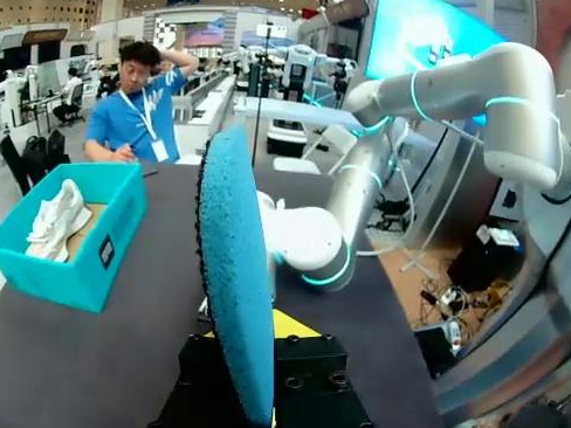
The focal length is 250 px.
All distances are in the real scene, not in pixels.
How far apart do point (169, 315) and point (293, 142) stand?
110.03 inches

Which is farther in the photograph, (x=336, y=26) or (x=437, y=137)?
(x=336, y=26)

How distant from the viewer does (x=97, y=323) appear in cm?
33.0

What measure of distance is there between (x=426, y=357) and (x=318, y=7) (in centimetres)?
713.9

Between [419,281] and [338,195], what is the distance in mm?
1646

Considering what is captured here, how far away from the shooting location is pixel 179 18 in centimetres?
458.5

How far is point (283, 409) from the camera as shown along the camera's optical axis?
55mm

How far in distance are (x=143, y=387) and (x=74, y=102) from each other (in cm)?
548.4

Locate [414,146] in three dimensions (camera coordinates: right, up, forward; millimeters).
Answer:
(1581, 809, 2640)

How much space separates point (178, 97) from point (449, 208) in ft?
8.520

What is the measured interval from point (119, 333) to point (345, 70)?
111.62 inches

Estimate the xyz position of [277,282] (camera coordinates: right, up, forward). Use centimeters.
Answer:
(-1.5, -14.7, 51.7)

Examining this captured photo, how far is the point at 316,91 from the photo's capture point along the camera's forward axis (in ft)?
17.025

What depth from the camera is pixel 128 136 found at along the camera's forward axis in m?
1.028

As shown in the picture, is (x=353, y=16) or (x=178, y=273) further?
(x=353, y=16)

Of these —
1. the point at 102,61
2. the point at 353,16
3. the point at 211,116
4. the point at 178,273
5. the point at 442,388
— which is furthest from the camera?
the point at 102,61

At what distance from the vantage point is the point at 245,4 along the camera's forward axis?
180.22 inches

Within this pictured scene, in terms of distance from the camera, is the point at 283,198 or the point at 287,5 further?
the point at 287,5

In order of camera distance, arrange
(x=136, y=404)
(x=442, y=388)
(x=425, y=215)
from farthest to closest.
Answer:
(x=425, y=215), (x=442, y=388), (x=136, y=404)

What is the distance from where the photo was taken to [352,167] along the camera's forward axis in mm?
488

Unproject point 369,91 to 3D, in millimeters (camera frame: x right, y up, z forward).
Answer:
(192, 272, 486)

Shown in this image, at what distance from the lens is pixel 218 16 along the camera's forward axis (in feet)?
15.535

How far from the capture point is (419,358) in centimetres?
39.6
